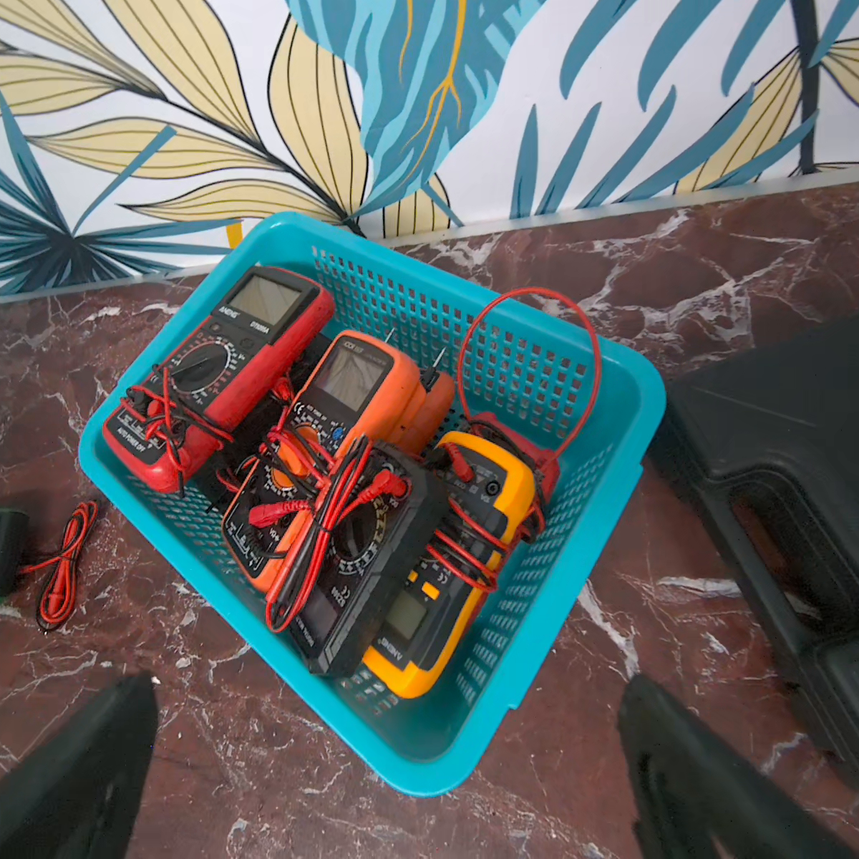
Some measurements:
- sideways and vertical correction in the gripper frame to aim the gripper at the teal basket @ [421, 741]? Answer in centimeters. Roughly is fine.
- Go 2 centimeters right and 17 centimeters down.
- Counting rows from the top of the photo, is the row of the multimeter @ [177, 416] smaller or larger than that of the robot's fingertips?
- The row number is smaller for the multimeter @ [177, 416].
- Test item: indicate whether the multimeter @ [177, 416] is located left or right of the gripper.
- Left, judging by the image.
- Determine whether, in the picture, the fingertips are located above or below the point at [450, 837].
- In the picture, the fingertips are above the point at [450, 837].
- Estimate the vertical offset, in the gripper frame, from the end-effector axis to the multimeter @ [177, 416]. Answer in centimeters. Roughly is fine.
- Go 5 centimeters down.
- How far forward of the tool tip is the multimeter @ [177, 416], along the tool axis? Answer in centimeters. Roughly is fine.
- 23 centimeters or so.
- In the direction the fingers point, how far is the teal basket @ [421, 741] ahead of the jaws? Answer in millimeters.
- Looks like 98 millimeters.
